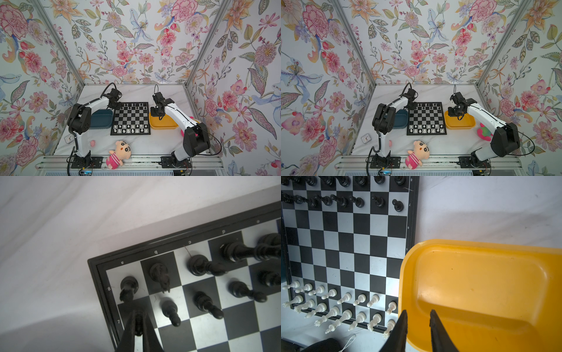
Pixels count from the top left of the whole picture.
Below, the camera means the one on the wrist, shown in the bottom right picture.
How far does the hand have to reach forward to get level with the yellow tray at 478,283, in centimeters?

That'd be 8.1 centimeters.

What's the horizontal offset of the yellow tray at 478,283 from the tool tip in this view, in centimeters?

Estimate: 11.5 centimeters right.

